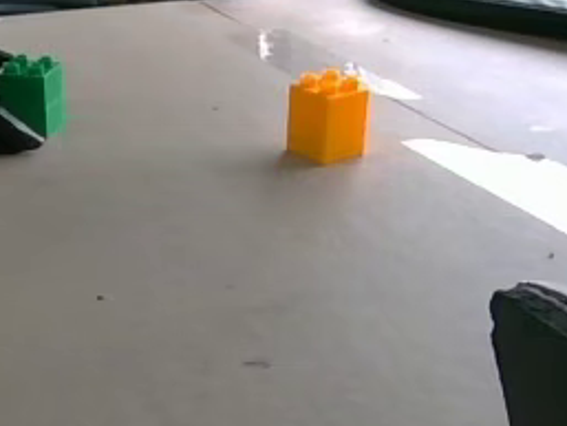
The range from the camera to pixel (199, 201) is 16.7 inches.
In this image, the depth of pixel (182, 131) is roughly 20.1 inches.
Of pixel (345, 409) and pixel (464, 285), the one with the larger depth is pixel (464, 285).
Weighing pixel (369, 272) against pixel (466, 51) for camera distance, the nearer is pixel (369, 272).
